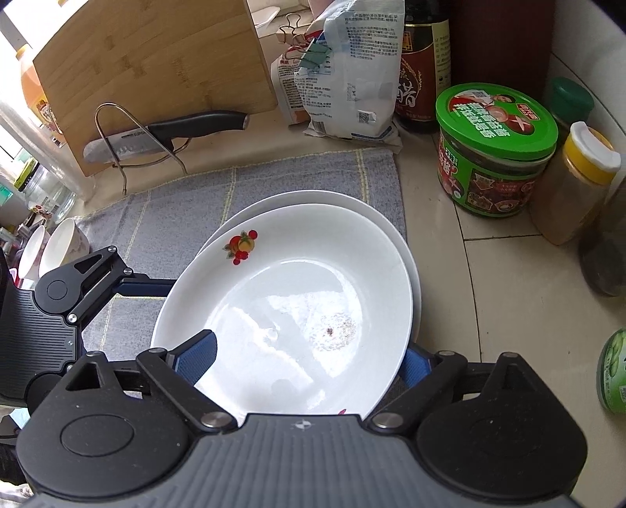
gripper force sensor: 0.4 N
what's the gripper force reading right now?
The gripper force reads 0.4 N.

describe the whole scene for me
It's a tiled kitchen counter with two white plates on a grey cloth, and a black gripper with blue pads is around them. A wooden board and a knife in a wire stand are at the back, with bowls off to the left. A plastic packet, a dark bottle and several jars, one with a green lid, are at the back and right.

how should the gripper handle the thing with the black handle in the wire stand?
Grip it by the handle and keep the blade pointed away from people.

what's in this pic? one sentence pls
A robot gripper is reaching around white plates on a grey cloth, on a cluttered kitchen counter.

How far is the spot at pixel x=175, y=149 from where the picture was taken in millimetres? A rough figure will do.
Approximately 328 mm

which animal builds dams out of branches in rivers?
the beaver

